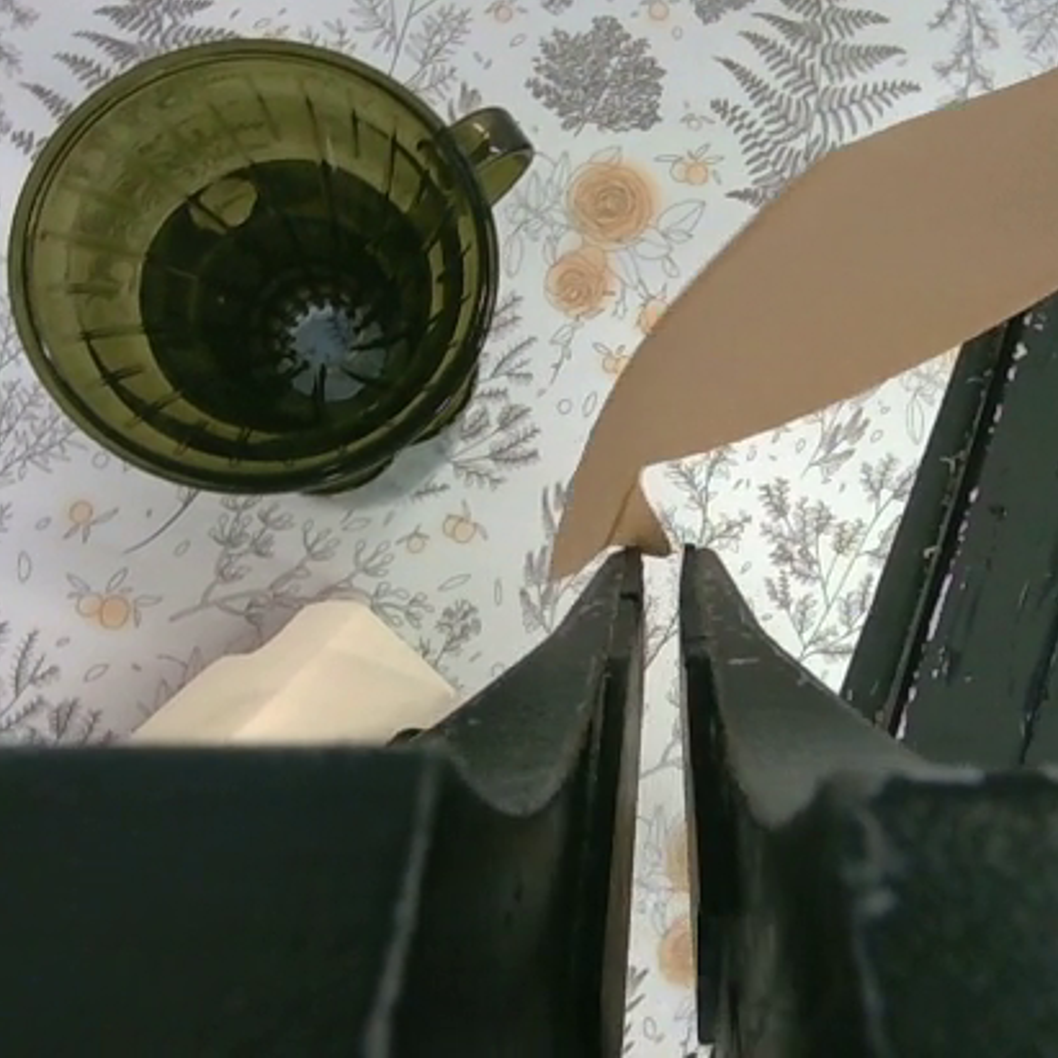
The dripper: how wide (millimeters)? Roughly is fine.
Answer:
106 millimeters or so.
